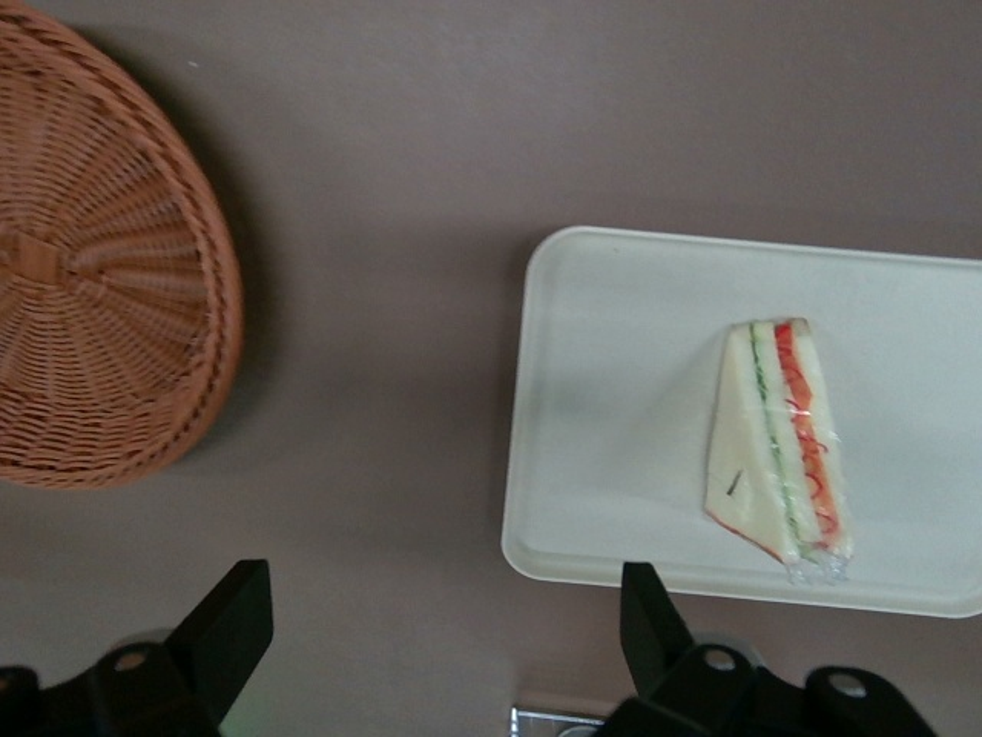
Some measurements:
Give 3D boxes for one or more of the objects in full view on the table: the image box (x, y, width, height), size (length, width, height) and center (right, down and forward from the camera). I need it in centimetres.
- clear plastic object: [706, 318, 147, 264]; [12.7, 5.2, 11.4]; [17.2, 4.7, 35.1] cm

